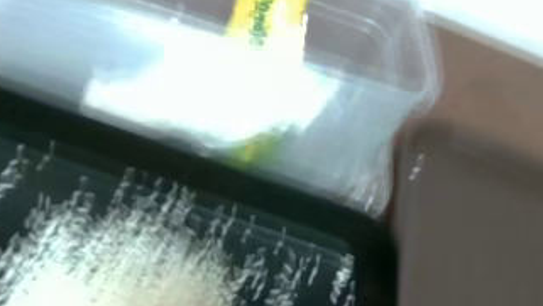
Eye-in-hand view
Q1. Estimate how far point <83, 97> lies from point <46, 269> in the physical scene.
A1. around 10.8 centimeters

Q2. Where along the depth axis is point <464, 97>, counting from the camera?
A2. around 50.9 centimeters

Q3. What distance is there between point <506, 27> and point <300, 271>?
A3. around 41.4 centimeters

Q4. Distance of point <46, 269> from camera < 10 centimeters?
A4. nope

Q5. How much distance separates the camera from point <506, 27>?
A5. around 59.6 centimeters

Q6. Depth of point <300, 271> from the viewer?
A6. around 32.5 centimeters

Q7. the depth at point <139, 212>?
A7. around 32.0 centimeters

